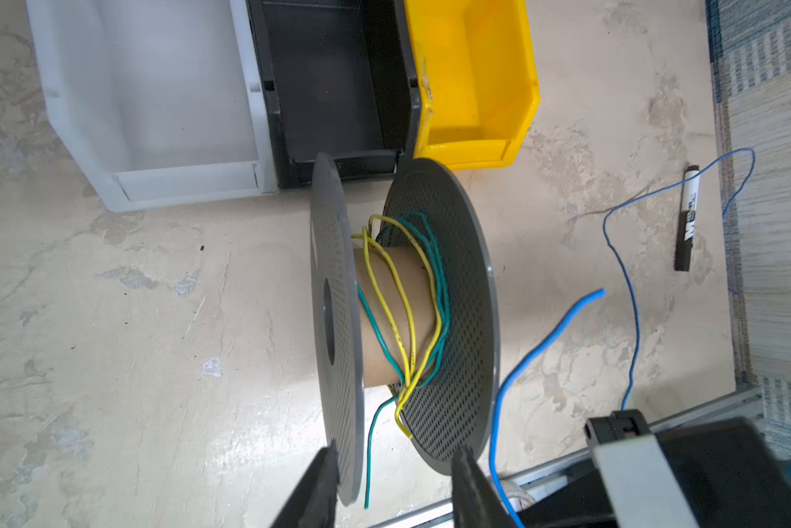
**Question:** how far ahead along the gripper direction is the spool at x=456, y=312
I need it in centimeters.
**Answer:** 10 cm

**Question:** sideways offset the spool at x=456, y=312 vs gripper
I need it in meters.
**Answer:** 0.04 m to the right

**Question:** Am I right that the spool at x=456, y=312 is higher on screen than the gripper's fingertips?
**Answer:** yes

